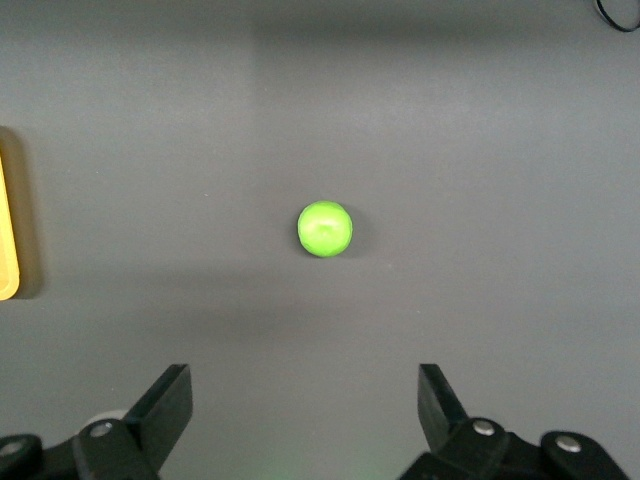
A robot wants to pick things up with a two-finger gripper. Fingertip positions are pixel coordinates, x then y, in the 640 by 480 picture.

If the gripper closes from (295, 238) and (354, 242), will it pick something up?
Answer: Yes

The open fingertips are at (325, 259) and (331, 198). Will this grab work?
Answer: Yes

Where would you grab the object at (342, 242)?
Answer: [[293, 224], [357, 233]]

